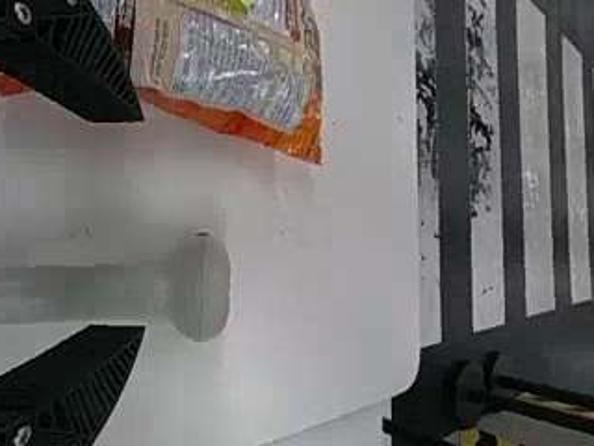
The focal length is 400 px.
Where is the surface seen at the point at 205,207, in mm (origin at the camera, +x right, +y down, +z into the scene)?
(-72, -12, 311)

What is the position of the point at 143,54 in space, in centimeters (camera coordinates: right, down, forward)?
(-8.6, -9.4, 22.2)

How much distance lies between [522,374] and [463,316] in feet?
2.854

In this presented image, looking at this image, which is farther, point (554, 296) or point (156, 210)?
point (554, 296)

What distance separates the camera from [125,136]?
0.273m

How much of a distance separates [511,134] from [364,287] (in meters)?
2.619

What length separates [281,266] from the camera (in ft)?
1.177

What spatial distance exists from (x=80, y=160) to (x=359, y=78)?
303 millimetres

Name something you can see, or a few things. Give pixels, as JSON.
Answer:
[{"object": "scanner", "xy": [201, 288]}]

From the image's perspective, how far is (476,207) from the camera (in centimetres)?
224.9

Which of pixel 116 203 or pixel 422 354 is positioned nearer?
pixel 116 203

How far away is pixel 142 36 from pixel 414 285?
0.397 metres

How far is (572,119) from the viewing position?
3.508 metres

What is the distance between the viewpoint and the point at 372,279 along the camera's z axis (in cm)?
44.0

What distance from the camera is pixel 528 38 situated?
288.9cm

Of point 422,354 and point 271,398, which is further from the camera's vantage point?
point 422,354

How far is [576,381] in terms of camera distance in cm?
327.1

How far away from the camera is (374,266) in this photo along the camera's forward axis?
442mm
